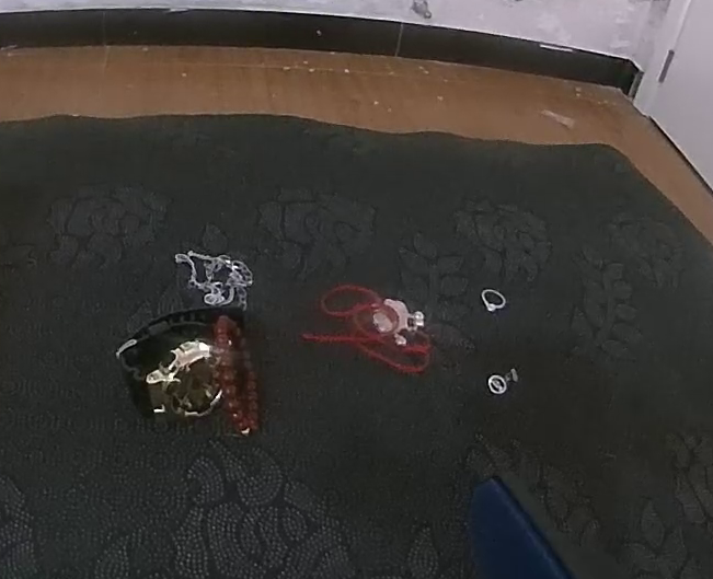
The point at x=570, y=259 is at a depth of 56 centimeters.
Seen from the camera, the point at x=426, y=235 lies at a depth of 54 centimeters.
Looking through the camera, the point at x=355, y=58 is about 175 centimeters away.
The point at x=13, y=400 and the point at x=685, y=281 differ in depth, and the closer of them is the point at x=13, y=400.
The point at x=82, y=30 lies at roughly 154 centimeters from the camera.
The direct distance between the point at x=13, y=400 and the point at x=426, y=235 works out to 33 centimeters.
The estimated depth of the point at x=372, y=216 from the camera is 54 centimeters.
